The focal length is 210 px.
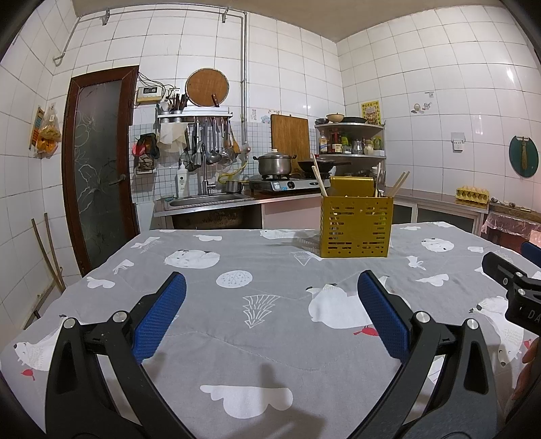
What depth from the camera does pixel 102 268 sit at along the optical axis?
317 mm

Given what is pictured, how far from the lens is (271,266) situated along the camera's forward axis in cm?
38.9

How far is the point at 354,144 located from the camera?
1918 mm

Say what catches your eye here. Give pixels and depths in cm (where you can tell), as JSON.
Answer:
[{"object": "steel pot", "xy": [274, 164], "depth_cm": 144.6}, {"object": "brown door", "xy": [98, 165], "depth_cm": 116.1}, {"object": "grey patterned tablecloth", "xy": [237, 324], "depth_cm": 23.2}, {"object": "sink", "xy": [206, 200]}, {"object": "yellow perforated utensil holder", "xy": [356, 227], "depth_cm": 40.0}]

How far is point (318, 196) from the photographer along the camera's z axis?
1442 mm

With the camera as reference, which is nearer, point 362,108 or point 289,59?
point 289,59

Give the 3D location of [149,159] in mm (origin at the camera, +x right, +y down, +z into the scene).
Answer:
(-823, -376, 1215)

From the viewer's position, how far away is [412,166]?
165.6 cm

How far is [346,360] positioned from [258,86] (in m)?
2.01

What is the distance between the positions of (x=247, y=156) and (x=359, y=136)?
1.25 meters

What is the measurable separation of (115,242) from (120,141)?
2.611 feet

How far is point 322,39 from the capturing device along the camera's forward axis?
1902 mm

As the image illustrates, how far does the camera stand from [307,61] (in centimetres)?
186.5

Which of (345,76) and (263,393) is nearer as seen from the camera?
(263,393)

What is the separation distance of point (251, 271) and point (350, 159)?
6.917 feet

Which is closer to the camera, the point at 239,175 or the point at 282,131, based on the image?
the point at 239,175

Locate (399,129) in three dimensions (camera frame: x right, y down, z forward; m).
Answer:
(1.298, -0.868, 1.685)

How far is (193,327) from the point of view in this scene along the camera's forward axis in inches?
8.65
